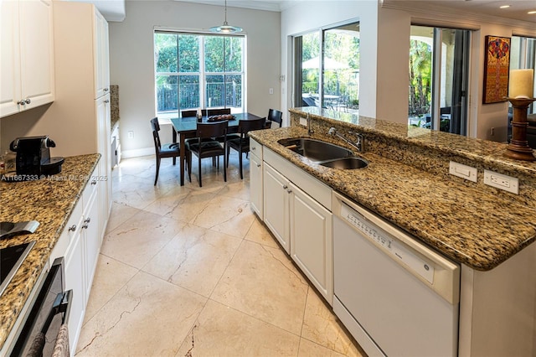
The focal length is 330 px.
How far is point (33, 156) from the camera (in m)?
2.05
